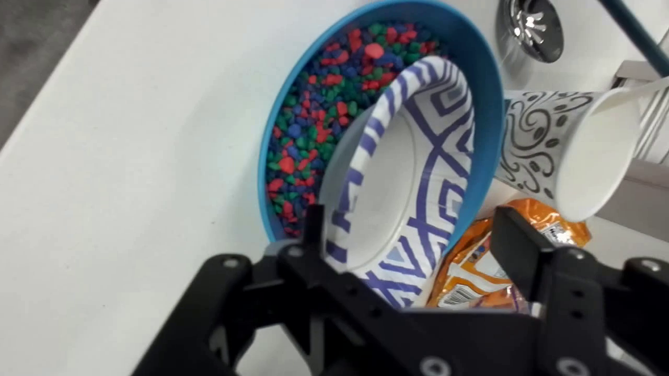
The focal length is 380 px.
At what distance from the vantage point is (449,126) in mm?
252

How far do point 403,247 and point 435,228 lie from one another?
0.090ft

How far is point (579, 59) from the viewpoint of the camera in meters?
0.399

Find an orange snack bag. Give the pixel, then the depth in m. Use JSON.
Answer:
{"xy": [470, 271], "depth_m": 0.376}

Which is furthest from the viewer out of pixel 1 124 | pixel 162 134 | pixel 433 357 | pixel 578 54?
pixel 1 124

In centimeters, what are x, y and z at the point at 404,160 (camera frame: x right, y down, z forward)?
(4.9, -2.2, 27.8)

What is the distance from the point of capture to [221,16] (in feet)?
0.683

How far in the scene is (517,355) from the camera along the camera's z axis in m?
0.082

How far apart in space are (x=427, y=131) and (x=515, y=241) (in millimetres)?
130

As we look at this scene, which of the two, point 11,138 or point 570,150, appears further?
point 570,150

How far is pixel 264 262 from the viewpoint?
0.123 m

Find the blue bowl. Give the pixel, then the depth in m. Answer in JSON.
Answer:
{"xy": [489, 126], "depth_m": 0.266}

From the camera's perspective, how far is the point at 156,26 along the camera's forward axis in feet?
0.638

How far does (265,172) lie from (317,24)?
10.5 centimetres

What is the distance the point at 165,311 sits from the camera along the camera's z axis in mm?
250

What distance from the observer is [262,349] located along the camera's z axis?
1.008 feet

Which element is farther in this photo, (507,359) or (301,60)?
(301,60)

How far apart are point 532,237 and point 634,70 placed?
42.3 cm

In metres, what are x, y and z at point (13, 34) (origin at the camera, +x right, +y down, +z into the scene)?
(-0.674, -0.323, 0.800)
